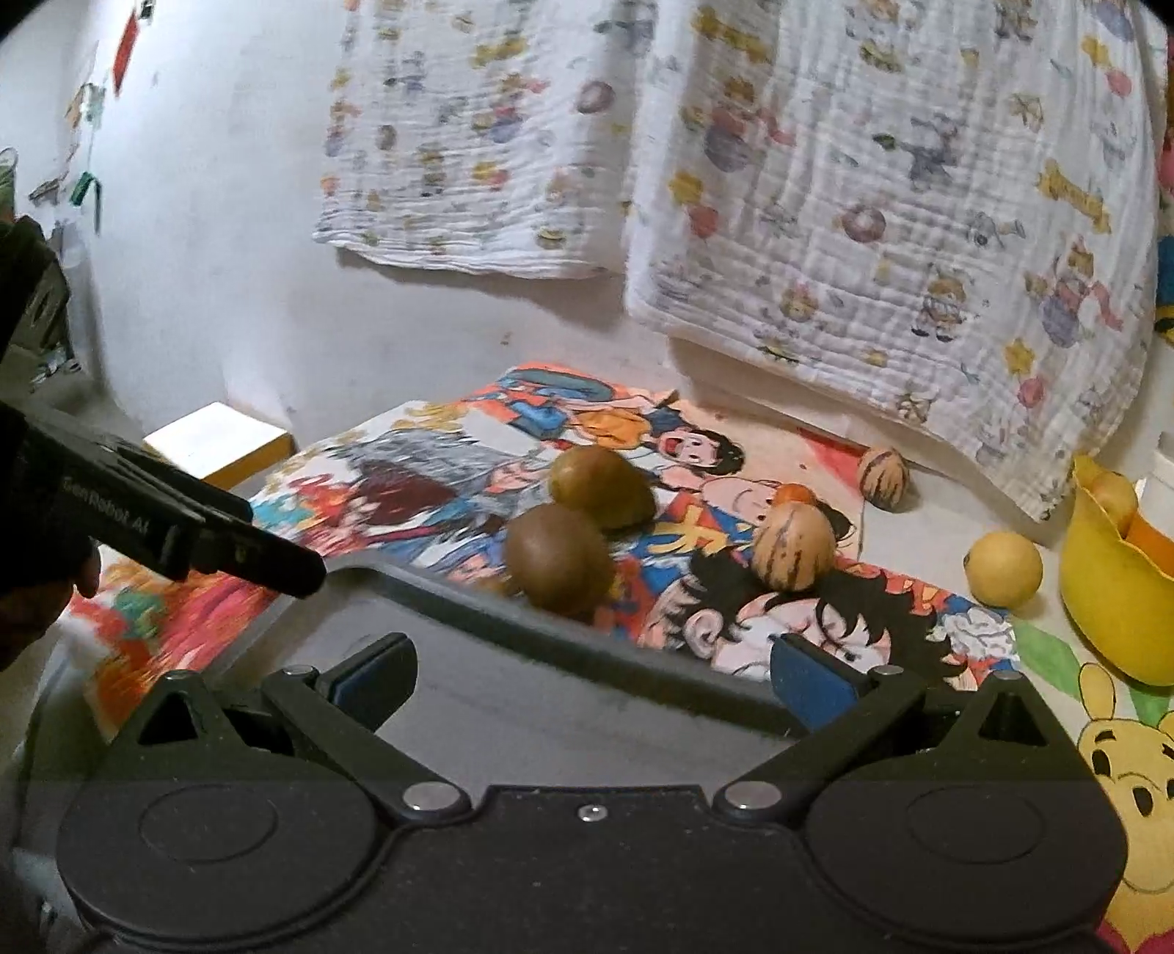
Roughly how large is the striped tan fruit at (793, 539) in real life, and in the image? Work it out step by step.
True size ≈ 5.2 cm
Edges: (793, 502), (793, 591)
Size in pixels = 591 - 502 = 89 px
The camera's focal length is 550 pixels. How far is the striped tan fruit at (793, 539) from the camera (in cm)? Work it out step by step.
Distance = focal length × true size / size in pixels = 550 × 5.2 / 89 = 32.1 cm
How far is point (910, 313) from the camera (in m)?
0.373
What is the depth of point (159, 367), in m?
1.303
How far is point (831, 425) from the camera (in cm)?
45.8
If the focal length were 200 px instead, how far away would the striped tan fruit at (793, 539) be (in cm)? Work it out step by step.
Distance = focal length × true size / size in pixels = 200 × 5.2 / 89 = 11.7 cm
